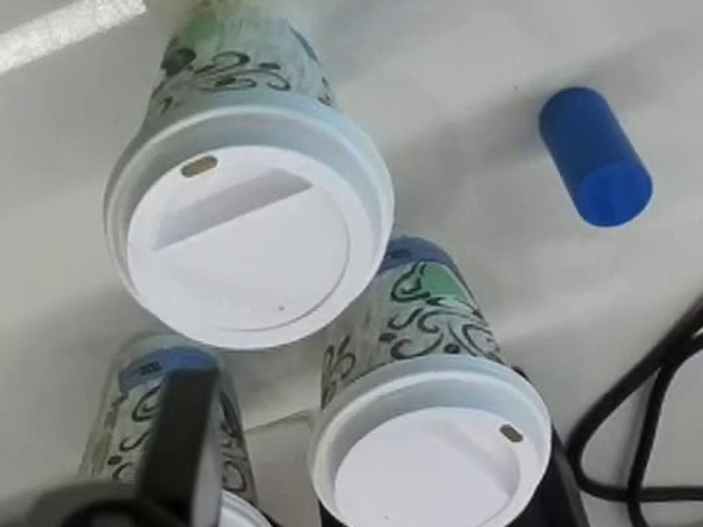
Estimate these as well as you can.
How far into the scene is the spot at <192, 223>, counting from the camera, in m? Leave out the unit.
0.340
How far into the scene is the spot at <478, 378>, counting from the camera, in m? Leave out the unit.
0.401
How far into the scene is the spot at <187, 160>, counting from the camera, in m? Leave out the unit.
0.326
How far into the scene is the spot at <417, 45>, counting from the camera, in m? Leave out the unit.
0.451
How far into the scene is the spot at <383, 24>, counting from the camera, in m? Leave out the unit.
0.444
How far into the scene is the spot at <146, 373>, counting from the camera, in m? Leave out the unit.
0.508
